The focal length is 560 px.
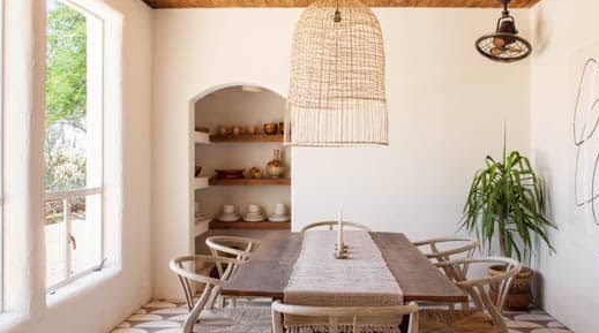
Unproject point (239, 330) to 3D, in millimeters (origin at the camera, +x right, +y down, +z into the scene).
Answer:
(-278, 766, 2619)

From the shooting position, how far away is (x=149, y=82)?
5143mm

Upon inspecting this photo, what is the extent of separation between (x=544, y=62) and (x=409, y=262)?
2.63m

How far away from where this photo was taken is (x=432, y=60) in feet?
16.4

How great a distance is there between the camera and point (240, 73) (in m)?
5.13

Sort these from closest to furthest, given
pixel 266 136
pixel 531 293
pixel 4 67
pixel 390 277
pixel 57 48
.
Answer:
1. pixel 390 277
2. pixel 4 67
3. pixel 57 48
4. pixel 531 293
5. pixel 266 136

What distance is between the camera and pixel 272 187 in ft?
20.3

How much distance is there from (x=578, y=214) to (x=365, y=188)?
184 centimetres

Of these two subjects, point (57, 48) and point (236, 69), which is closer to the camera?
point (57, 48)

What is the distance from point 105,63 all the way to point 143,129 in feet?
2.27

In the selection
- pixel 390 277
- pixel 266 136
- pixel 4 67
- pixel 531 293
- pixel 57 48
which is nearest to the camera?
pixel 390 277

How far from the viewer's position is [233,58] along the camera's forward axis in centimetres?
514

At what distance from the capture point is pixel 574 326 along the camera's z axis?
395 centimetres

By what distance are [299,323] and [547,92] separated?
3.32 m

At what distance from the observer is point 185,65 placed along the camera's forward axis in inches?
204

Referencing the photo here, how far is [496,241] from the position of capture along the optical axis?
4.90 m

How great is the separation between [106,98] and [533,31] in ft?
12.0

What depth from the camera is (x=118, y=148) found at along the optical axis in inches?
177

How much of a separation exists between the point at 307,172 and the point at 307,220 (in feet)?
1.45

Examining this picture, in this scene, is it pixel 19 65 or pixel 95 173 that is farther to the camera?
pixel 95 173

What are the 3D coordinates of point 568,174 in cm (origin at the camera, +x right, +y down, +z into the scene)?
(200, 6, 402)

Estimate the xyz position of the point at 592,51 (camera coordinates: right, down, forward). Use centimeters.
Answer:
(198, -78, 368)

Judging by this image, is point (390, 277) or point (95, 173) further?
point (95, 173)
